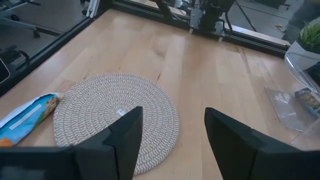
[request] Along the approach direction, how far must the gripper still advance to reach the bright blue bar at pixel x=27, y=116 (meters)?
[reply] 0.096
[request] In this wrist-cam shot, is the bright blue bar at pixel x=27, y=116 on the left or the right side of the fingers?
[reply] left
